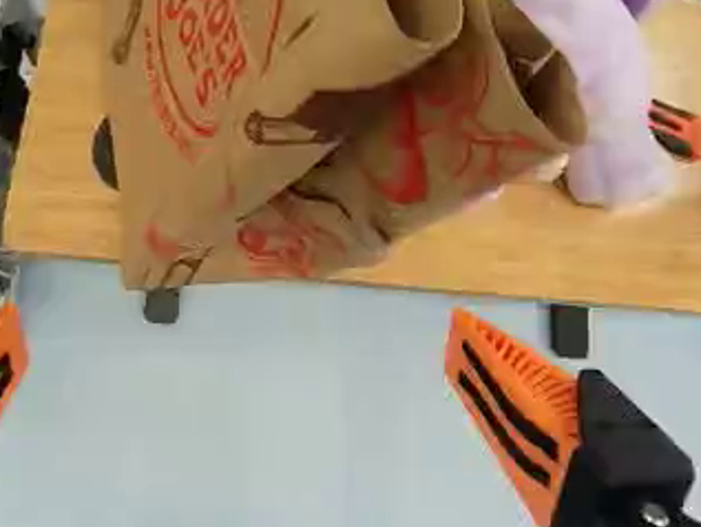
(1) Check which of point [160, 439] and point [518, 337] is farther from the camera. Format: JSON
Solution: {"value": "point [518, 337]"}
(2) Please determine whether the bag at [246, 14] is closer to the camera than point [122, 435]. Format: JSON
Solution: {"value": true}
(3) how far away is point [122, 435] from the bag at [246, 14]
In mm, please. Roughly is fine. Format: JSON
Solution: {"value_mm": 975}
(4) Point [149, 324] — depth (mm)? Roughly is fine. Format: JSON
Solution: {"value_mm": 1068}
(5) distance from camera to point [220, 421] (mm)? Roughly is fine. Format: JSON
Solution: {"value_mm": 1077}
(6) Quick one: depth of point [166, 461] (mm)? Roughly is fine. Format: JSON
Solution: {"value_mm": 1038}
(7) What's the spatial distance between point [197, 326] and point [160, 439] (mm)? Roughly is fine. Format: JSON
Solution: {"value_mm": 232}
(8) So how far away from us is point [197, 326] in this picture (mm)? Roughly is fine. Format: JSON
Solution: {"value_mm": 1095}
